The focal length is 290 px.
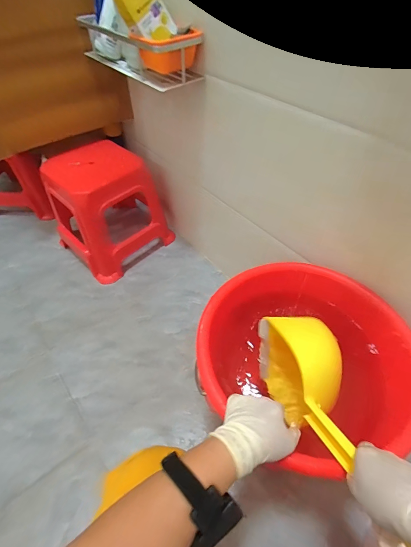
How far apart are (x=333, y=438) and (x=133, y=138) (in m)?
1.129

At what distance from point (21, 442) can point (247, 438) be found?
0.661m

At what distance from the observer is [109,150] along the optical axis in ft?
3.142

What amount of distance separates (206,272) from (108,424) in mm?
564

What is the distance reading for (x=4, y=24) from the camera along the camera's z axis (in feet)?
2.346

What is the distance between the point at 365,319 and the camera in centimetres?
53.3

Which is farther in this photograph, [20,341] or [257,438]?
[20,341]

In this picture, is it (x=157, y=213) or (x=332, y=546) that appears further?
(x=157, y=213)

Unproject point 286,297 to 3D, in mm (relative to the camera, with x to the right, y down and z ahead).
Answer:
(170, 50, 596)

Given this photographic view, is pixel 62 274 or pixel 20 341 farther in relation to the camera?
pixel 62 274

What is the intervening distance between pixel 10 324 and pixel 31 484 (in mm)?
472

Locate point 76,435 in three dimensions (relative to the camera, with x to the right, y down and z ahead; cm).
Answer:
(-32.0, 40.2, 70.8)

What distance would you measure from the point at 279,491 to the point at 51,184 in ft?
3.471

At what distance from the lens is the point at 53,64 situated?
813 millimetres

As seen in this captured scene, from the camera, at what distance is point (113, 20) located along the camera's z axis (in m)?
0.687

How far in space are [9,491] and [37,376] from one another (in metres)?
0.259

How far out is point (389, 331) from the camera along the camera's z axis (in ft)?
1.635

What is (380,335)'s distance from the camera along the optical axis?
1.678 ft

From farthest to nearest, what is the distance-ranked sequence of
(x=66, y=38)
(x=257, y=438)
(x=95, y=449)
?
(x=66, y=38)
(x=95, y=449)
(x=257, y=438)

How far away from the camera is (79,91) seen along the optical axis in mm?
897

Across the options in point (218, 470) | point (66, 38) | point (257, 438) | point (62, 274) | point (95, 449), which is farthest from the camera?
point (62, 274)

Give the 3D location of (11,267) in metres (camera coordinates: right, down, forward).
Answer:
(-0.730, -0.024, 1.072)

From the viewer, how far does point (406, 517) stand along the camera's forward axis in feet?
0.776
